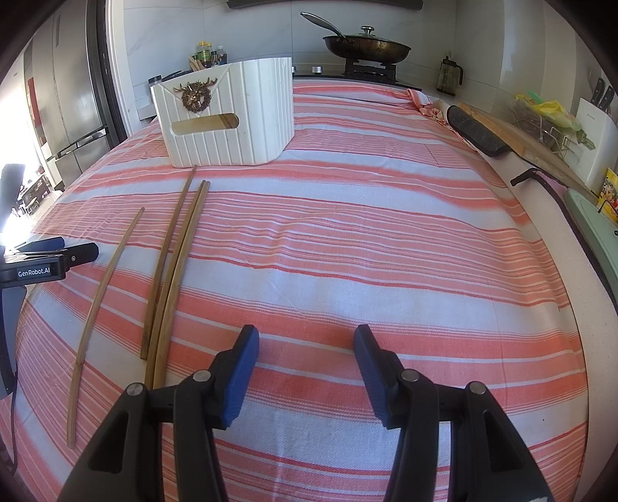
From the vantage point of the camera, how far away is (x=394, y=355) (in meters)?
0.089

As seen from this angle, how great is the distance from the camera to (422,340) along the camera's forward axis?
0.387 ft

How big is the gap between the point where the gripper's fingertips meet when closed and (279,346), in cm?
1.8

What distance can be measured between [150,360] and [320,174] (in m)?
0.218

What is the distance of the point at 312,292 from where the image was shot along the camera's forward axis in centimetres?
14.2

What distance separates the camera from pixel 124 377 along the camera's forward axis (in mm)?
101

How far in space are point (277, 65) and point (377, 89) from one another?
0.420m

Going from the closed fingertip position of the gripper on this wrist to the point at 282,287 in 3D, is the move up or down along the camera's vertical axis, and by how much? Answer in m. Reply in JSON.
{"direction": "up", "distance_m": 0.024}

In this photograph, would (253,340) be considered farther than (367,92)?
No

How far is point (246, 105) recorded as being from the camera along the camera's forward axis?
0.194m

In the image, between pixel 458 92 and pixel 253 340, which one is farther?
pixel 458 92

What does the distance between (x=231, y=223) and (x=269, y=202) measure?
3.9 cm

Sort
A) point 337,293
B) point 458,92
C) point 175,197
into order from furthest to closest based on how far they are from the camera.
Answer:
point 458,92, point 175,197, point 337,293

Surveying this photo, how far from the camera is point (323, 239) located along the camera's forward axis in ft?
0.561

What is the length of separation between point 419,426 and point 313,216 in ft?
0.539

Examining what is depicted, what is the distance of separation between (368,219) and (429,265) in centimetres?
6.2

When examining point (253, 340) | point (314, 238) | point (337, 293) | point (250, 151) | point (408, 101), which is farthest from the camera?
point (408, 101)

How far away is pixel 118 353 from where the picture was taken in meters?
0.110

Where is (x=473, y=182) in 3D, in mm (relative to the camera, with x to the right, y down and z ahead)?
(199, -100, 216)

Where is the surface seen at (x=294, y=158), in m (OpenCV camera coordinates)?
(-0.013, -0.127, 0.258)

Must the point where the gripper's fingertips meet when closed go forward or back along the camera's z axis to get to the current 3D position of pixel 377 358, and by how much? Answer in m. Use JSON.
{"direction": "back", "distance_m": 0.042}

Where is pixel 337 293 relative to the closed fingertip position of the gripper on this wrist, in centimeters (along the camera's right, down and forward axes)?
(1.8, -2.1, 1.1)

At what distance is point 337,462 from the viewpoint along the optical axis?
0.080 meters

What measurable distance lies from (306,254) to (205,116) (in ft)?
0.646

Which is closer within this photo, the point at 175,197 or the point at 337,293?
the point at 337,293

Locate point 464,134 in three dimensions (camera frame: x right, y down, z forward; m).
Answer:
(0.304, -0.252, 0.322)

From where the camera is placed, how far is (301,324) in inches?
5.06
